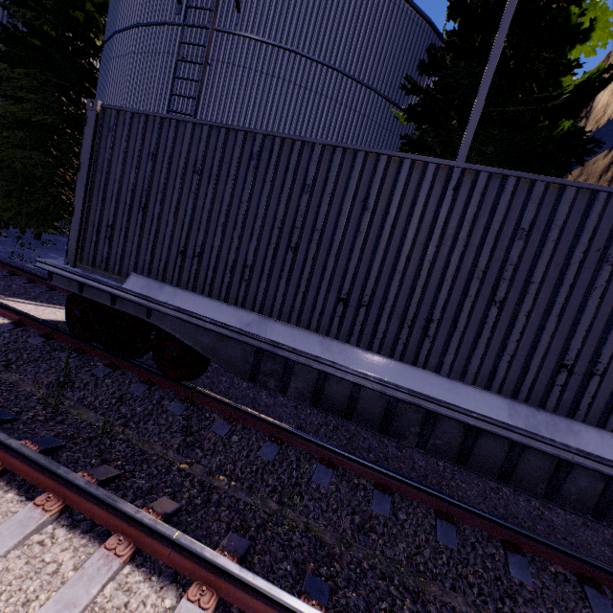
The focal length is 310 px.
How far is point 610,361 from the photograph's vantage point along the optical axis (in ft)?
10.5

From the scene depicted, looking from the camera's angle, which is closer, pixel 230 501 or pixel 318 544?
pixel 318 544

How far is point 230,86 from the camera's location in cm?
991

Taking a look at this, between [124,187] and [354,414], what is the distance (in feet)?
15.8

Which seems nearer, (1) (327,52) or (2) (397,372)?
(2) (397,372)

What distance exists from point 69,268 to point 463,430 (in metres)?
6.22

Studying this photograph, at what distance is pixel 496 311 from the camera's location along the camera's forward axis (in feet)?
11.3

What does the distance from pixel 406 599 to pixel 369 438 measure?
2.45 m

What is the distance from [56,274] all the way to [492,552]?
7.41m

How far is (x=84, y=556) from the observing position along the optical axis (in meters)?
2.36

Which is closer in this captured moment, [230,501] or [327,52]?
[230,501]

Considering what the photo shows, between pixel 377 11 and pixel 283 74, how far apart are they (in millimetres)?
3834

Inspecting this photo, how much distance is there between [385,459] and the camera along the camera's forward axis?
4.72 meters

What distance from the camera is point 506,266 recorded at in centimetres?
338

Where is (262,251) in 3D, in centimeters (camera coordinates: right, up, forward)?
(-60, 76, 422)

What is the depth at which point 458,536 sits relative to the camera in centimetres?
359

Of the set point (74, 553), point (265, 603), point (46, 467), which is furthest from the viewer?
point (46, 467)

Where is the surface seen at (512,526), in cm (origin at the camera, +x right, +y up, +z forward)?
(246, -263, 366)

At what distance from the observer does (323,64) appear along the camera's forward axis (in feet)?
32.8

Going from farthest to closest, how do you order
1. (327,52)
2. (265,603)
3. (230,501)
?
1. (327,52)
2. (230,501)
3. (265,603)

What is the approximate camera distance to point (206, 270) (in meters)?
4.49

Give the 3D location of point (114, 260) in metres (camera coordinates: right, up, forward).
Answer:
(-3.11, 0.75, 4.96)

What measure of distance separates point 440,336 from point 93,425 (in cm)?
452
